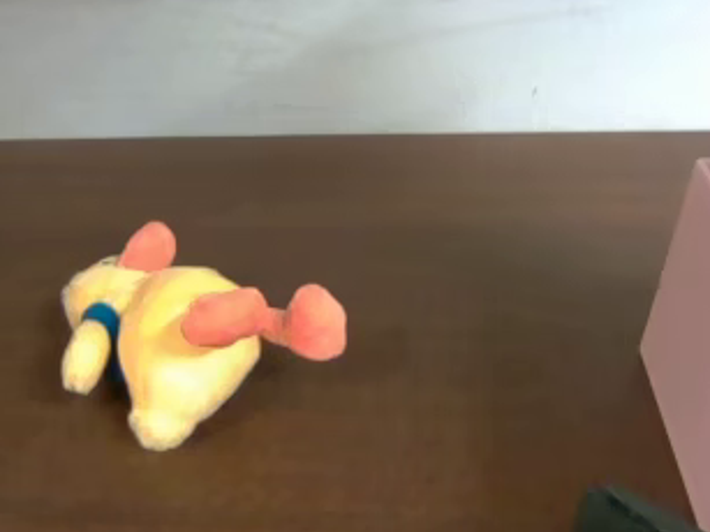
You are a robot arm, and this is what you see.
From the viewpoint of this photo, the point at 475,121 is 61.7 cm away.
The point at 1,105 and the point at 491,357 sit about 45.1 cm from each other.
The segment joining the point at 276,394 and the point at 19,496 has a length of 12.4 cm.
